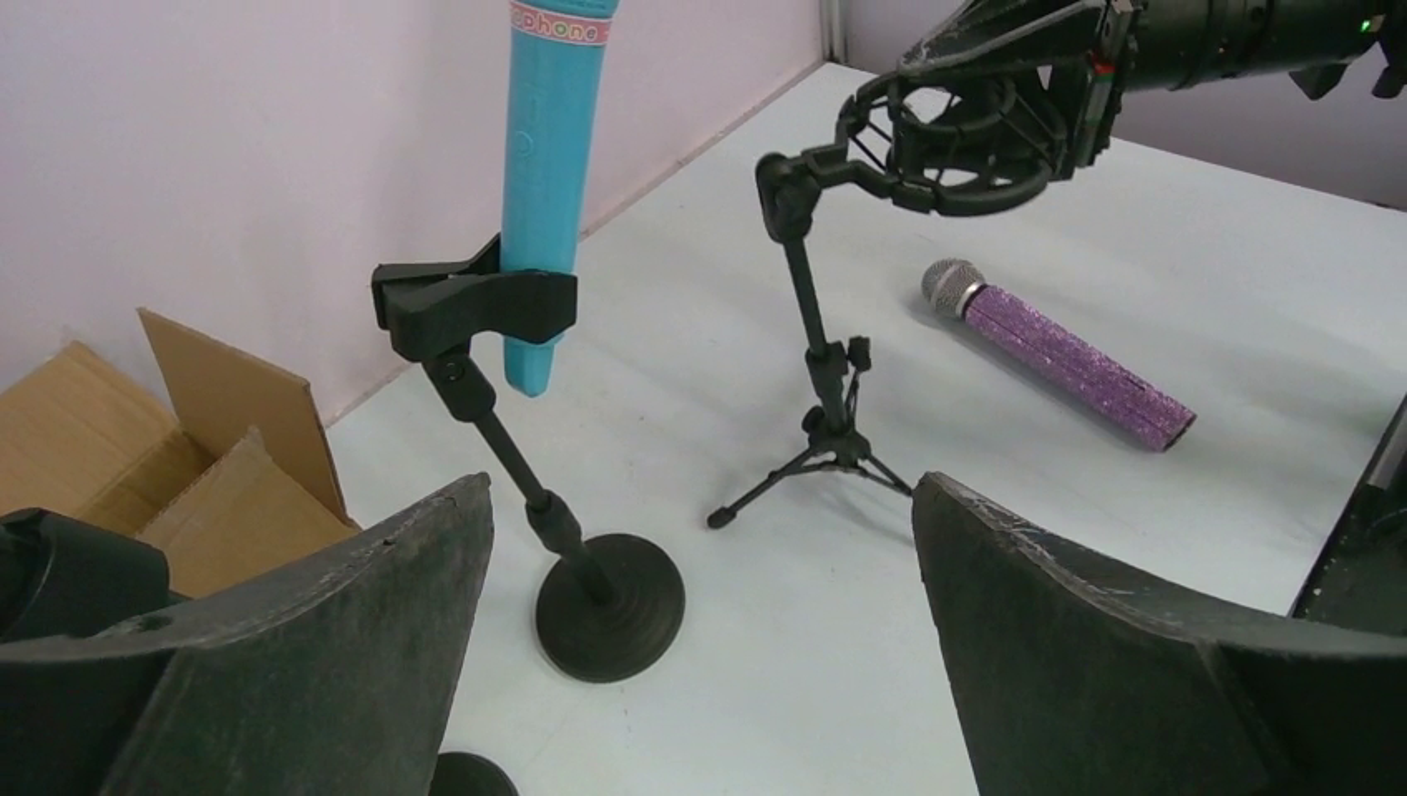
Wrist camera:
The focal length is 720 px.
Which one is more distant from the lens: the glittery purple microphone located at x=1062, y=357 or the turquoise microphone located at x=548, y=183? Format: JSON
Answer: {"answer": "glittery purple microphone"}
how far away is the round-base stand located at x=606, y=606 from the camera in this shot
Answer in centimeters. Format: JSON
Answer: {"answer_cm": 50.4}
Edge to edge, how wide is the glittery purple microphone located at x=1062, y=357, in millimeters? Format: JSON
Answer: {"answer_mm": 42}
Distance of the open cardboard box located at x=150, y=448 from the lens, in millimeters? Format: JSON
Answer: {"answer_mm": 530}
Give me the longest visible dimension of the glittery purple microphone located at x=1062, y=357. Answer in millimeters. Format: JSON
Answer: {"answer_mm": 234}
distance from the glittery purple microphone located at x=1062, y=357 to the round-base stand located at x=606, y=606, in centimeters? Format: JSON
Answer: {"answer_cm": 39.6}
